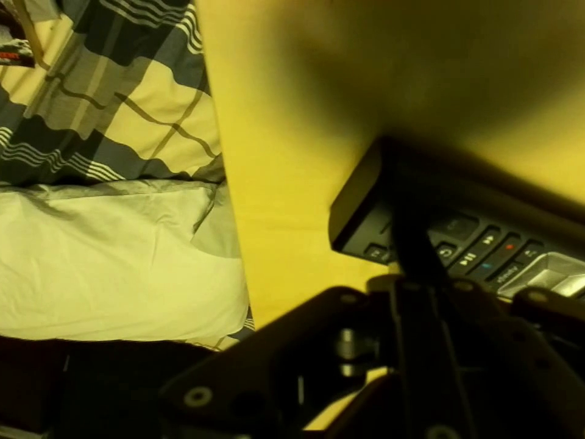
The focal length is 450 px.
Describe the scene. A black remote control with small buttons lies on a yellowish flat surface, with a dark gripper reaching over it from the bottom. To the left is plaid bedding in dark, grey and cream tones, with a pale pillow. The lighting is dim and yellowish, and a blurry shadow falls across the surface.
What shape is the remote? A long rectangular block
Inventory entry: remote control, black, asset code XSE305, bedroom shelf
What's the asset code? The asset code is XSE305.
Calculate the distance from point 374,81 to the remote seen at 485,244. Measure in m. 0.08
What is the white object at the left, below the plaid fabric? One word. Pillow
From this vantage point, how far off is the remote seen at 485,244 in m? 0.17
